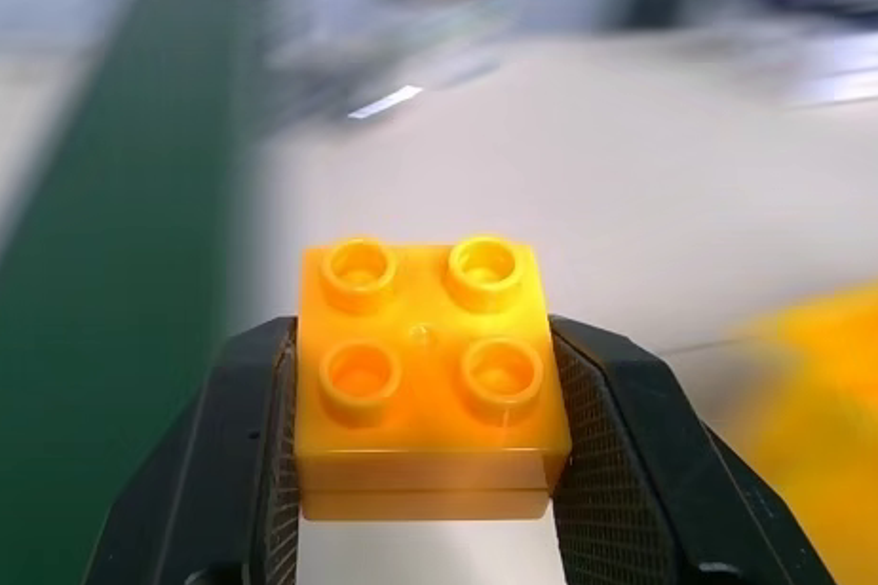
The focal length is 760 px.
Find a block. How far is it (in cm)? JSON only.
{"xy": [426, 359], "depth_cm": 8.9}
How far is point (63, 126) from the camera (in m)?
0.29
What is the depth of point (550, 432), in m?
0.08
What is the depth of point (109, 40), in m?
0.37
